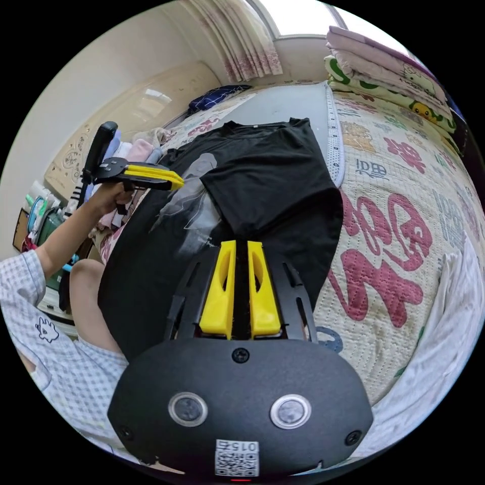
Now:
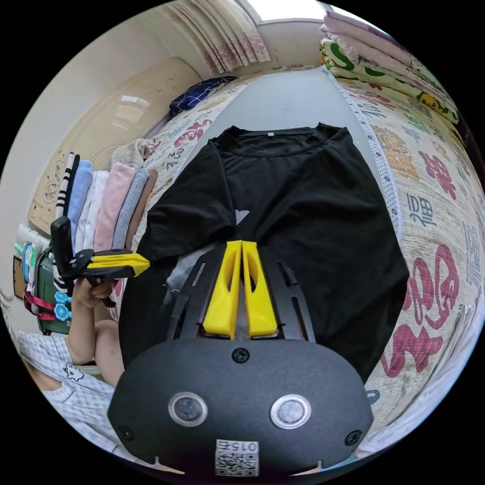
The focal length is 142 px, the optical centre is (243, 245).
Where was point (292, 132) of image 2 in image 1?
[271, 124]
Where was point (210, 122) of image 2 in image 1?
[219, 120]
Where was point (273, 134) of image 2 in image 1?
[257, 126]
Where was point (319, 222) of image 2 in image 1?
[267, 166]
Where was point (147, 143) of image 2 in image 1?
[165, 132]
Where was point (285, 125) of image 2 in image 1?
[268, 121]
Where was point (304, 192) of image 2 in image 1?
[262, 152]
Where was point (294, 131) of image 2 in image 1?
[272, 124]
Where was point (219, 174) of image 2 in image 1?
[214, 149]
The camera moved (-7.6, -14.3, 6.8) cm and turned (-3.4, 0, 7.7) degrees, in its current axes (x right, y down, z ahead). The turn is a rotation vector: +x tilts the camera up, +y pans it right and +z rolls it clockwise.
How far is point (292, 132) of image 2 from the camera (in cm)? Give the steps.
In image 1: (271, 124)
Lens distortion: too large to triangulate
Estimated depth ≈ 24.8 cm
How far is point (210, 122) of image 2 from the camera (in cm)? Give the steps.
In image 1: (219, 120)
Lens distortion: too large to triangulate
Estimated depth ≈ 45.9 cm
